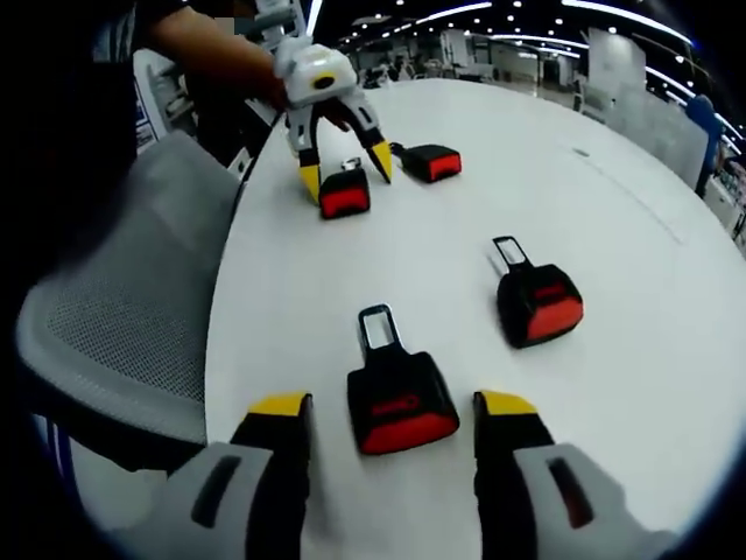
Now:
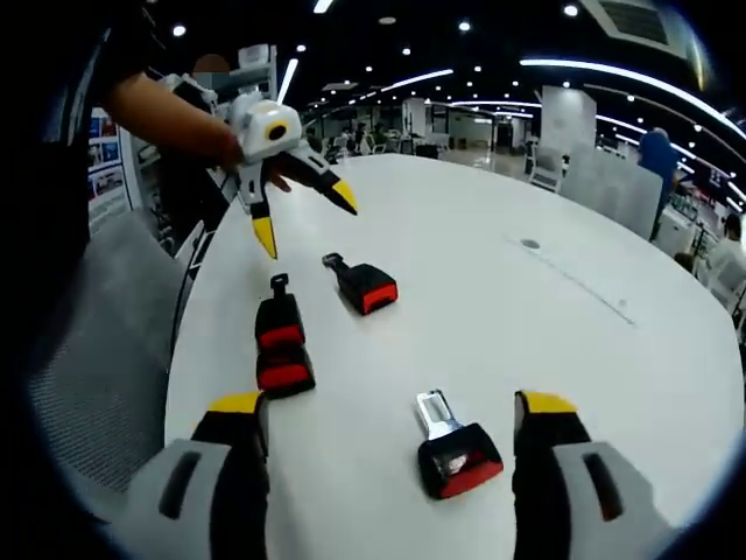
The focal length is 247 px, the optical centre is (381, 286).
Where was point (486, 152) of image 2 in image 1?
[533, 86]
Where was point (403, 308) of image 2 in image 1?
[466, 180]
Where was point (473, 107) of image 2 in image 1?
[517, 41]
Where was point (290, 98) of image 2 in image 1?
[320, 34]
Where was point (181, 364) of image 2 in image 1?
[237, 245]
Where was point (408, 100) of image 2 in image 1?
[446, 31]
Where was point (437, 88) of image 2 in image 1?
[476, 20]
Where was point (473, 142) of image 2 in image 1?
[519, 76]
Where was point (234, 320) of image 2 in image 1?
[295, 199]
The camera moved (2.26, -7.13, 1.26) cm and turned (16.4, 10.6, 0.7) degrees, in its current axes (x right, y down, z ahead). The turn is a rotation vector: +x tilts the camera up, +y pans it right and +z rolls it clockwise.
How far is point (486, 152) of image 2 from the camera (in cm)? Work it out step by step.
In image 1: (533, 86)
Lens distortion: too large to triangulate
Depth ≈ 493.4 cm
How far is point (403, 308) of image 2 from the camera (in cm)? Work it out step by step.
In image 1: (466, 180)
Lens distortion: too large to triangulate
Depth ≈ 28.4 cm
